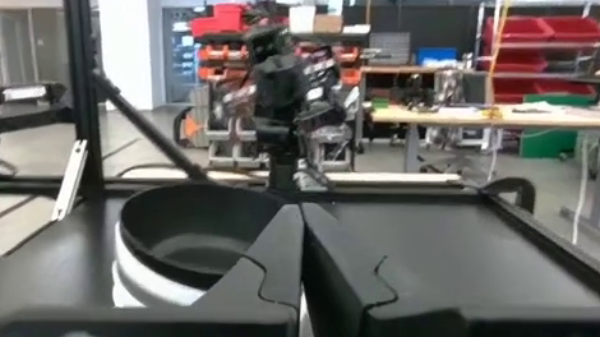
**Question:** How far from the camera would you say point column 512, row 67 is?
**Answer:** 4.40 m.

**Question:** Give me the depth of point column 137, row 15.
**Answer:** 4.64 m.

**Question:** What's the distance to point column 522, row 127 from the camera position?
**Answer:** 2.38 m.

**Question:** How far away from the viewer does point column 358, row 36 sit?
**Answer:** 2.55 m.

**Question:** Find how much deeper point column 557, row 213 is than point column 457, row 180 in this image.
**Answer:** 2.19 m.

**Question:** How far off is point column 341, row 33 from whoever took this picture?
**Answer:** 2.51 m.

